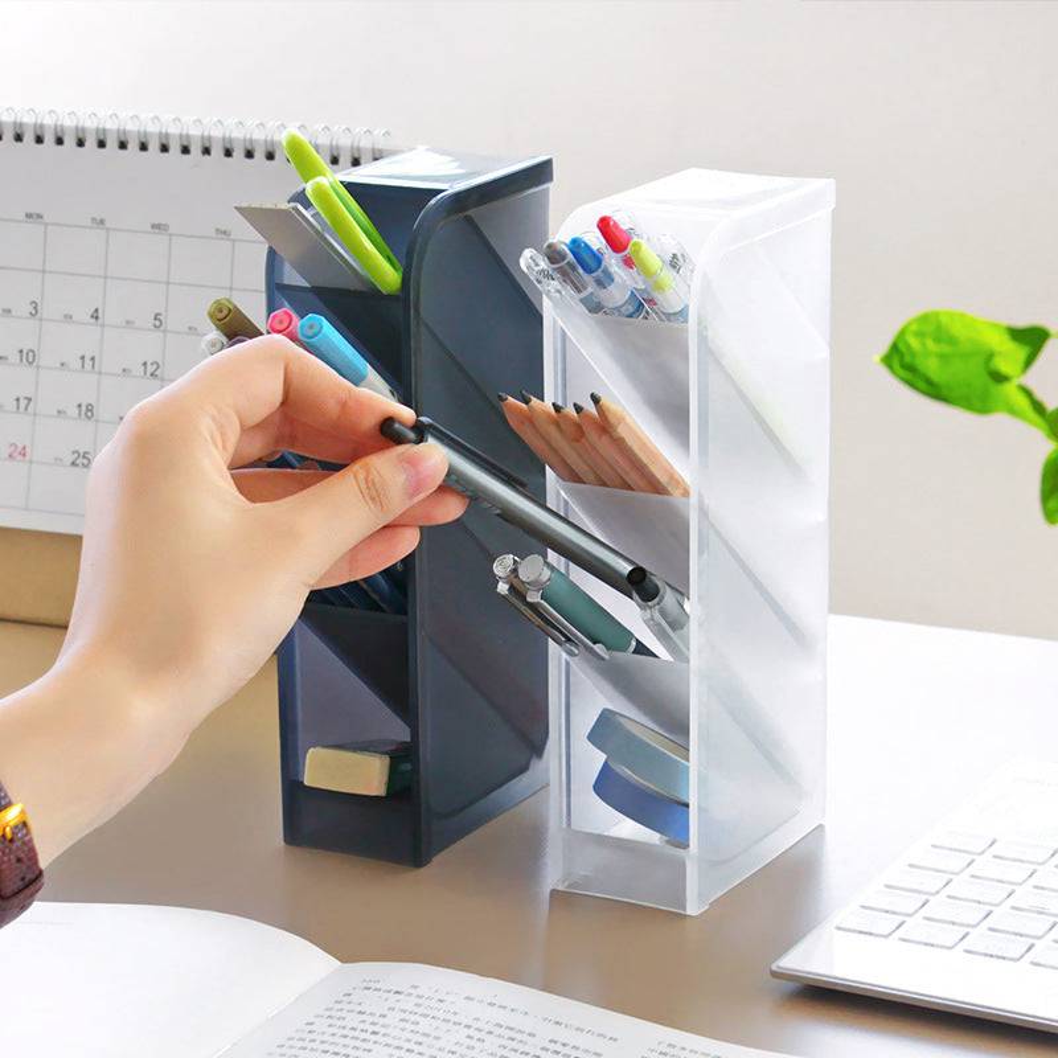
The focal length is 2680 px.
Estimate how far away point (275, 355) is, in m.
0.740
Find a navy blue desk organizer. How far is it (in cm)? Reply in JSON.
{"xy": [451, 578], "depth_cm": 81.1}
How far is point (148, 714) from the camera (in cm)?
68.5
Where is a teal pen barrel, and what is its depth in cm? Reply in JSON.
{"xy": [577, 606], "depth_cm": 77.3}
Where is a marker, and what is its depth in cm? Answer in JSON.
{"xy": [517, 503], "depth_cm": 77.5}
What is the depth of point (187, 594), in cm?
68.8
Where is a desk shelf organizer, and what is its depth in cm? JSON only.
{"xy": [709, 540], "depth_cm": 76.2}
